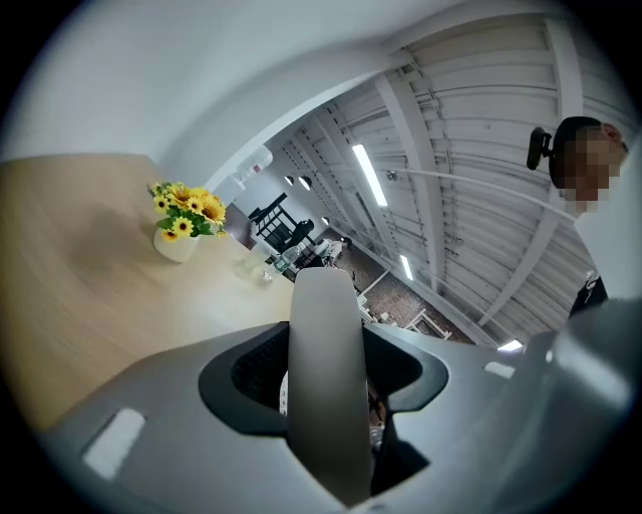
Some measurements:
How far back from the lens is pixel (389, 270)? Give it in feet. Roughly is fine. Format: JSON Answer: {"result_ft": 17}
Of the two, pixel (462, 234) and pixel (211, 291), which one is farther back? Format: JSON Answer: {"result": "pixel (462, 234)"}
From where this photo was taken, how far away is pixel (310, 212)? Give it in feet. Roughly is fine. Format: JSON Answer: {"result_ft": 18}
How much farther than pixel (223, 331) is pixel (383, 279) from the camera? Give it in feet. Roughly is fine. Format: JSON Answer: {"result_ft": 16}
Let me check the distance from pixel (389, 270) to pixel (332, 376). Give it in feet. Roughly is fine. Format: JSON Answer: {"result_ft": 18}
